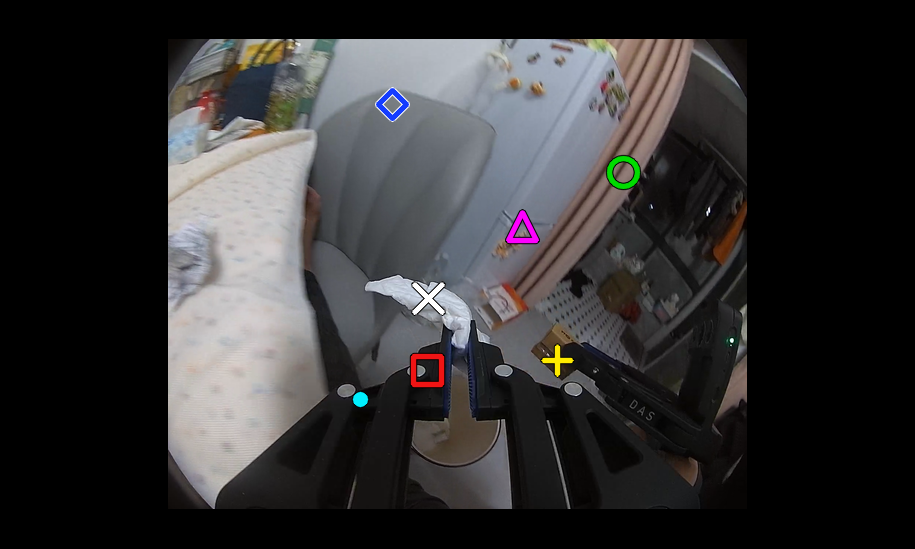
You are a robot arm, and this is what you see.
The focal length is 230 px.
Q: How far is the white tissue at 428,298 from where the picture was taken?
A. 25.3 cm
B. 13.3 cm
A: B.
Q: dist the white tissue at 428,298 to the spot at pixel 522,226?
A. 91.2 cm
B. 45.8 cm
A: A.
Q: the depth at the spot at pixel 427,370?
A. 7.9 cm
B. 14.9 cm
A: A.
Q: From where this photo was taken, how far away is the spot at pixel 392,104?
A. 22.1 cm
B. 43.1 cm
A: B.
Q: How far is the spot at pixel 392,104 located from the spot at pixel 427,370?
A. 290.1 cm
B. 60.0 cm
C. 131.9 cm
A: B.
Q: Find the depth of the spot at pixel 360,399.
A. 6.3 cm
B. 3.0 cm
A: A.
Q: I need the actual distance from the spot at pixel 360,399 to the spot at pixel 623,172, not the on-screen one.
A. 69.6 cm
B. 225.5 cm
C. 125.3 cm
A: C.
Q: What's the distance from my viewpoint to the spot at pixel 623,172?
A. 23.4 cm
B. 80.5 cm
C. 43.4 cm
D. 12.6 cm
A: B.
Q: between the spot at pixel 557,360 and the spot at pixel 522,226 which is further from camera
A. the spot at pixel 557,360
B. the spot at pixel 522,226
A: B.
